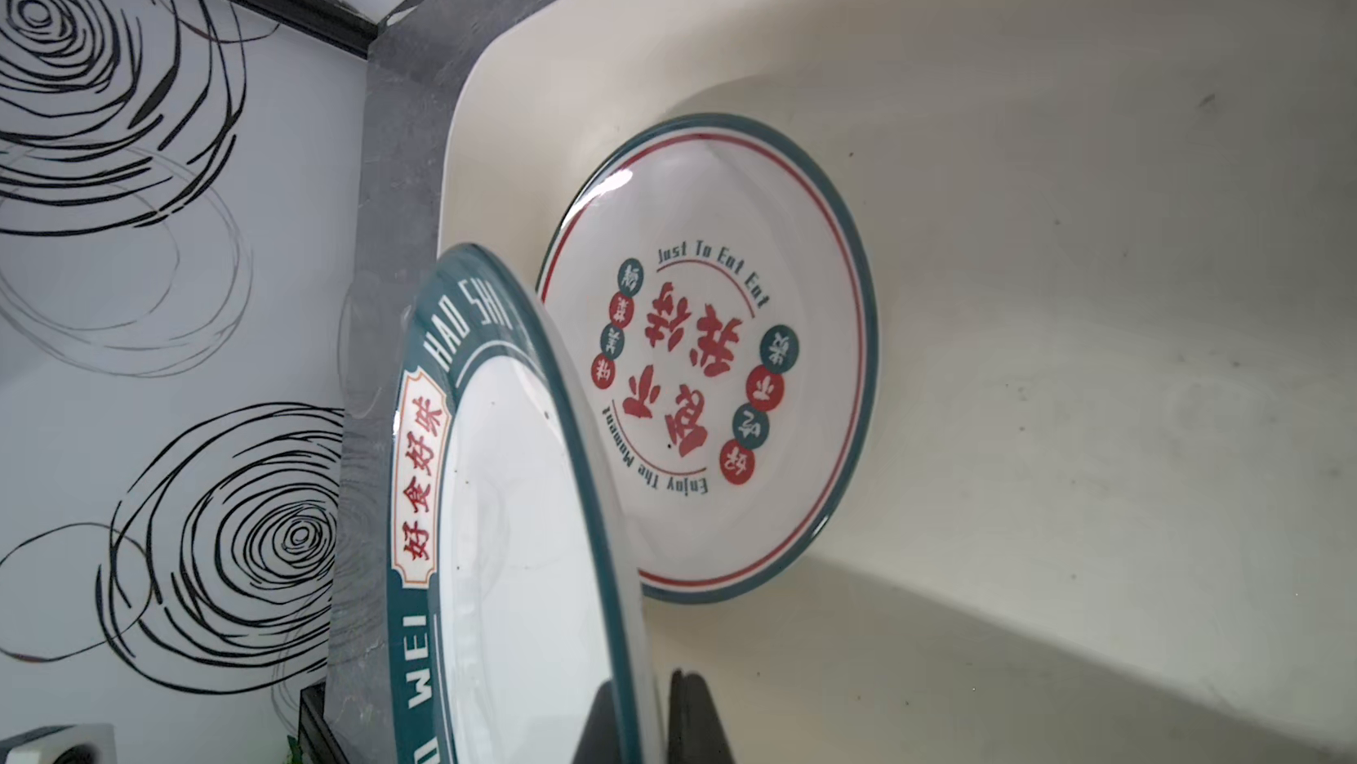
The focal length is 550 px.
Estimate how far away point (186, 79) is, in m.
0.54
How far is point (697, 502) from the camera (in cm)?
25.3
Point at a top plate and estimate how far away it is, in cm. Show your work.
Location: (705, 283)
Edge pixels: (649, 129), (801, 552)
Size in the image = √((801 - 649)² + (552 - 129)²) = 449 px
Actual size ≈ 18.9 cm
Depth = focal length · actual size / size in the image = 550 · 18.9 / 449 = 23.2 cm
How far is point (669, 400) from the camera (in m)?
0.27
